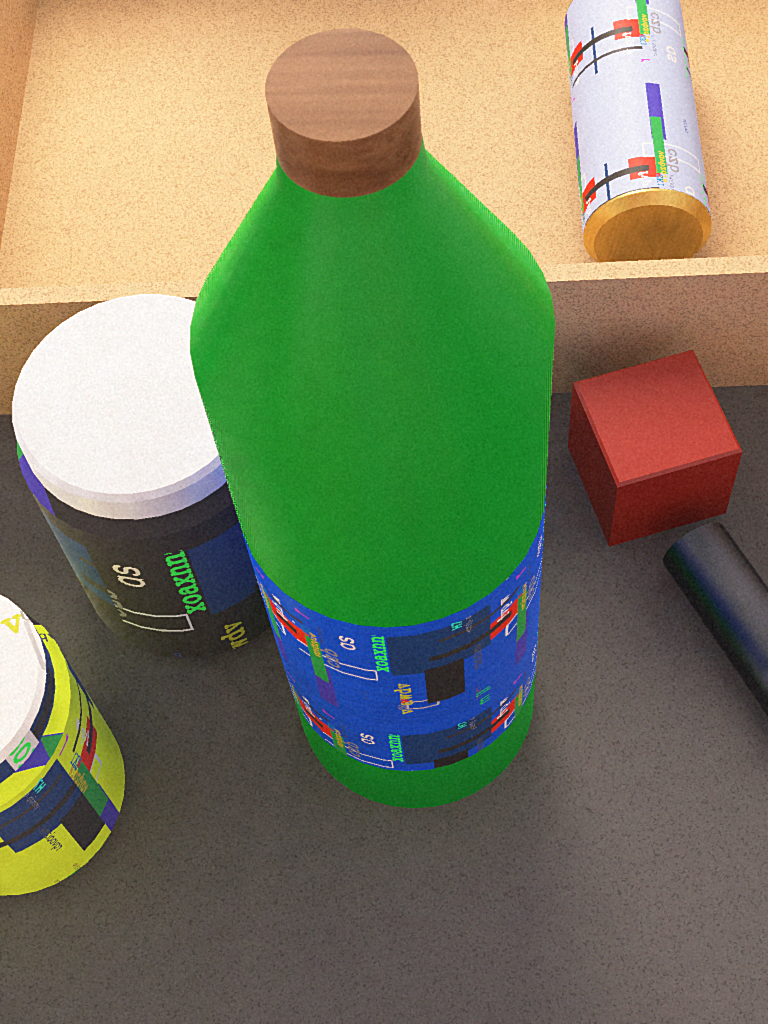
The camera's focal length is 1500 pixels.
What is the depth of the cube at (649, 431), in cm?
59.6
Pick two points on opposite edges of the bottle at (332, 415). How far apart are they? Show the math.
Real size ≈ 8.5 cm
Opposite edges: (204, 408), (548, 427)
Apparent size = sqrt((548 - 204)^2 + (427 - 408)^2) = 345 px
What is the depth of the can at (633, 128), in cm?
62.2
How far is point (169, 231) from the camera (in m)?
0.676
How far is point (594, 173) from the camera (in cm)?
62.1
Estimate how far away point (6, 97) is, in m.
0.695
